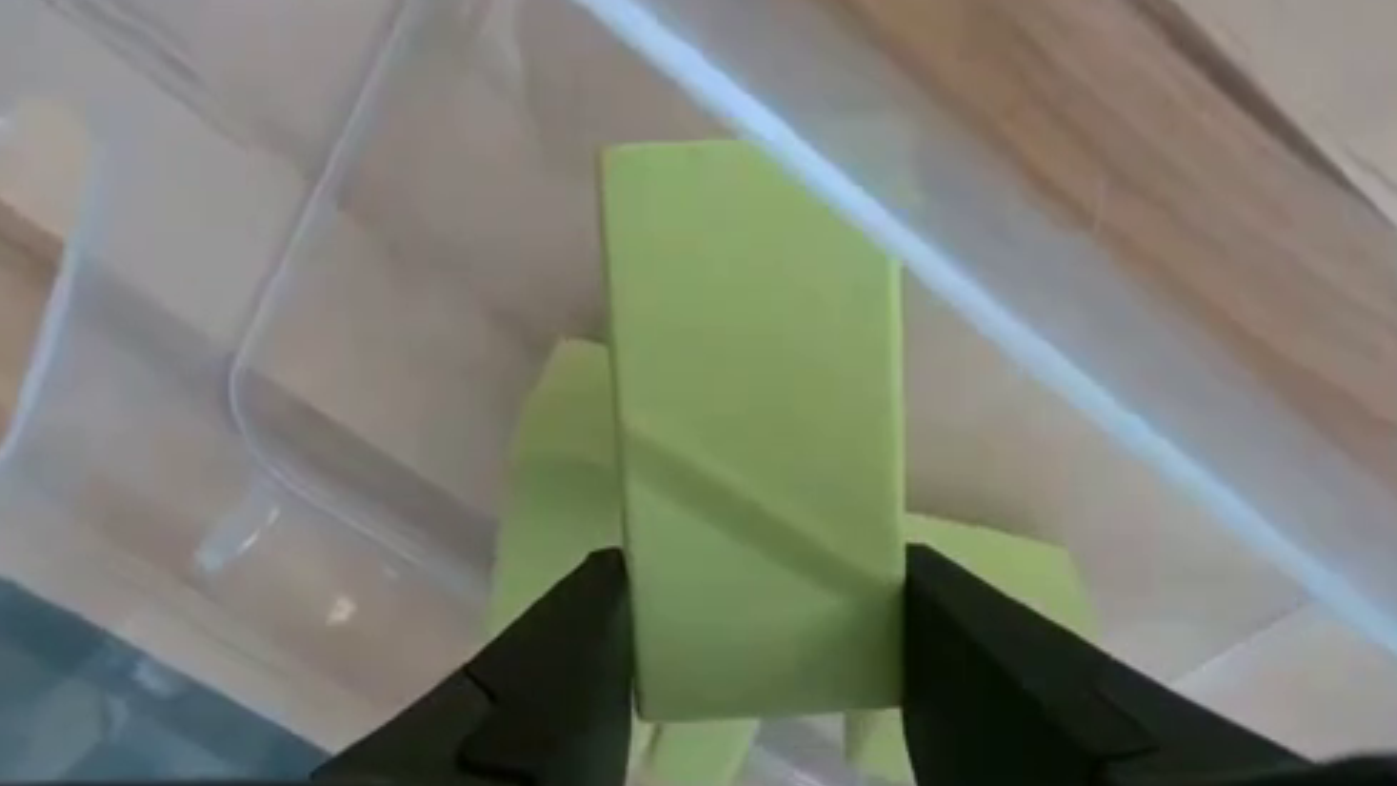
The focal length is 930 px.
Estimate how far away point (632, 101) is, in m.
0.129
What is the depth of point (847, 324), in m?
0.091
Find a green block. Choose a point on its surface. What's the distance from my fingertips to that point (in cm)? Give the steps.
Where the fingertips would meet: at (766, 586), depth ≈ 10.9 cm
Green block: at (749, 284), depth ≈ 9.1 cm
Forward = object depth - fingertip depth = 9.1 - 10.9 = -1.8 cm
Right of the fingertips ≈ -0.3 cm
Down from the fingertips ≈ -3.3 cm
Distance = √(forward² + right² + down²) = √((-1.8)² + (-0.3)² + (-3.3)²) = 3.8 cm
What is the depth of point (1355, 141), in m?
0.120
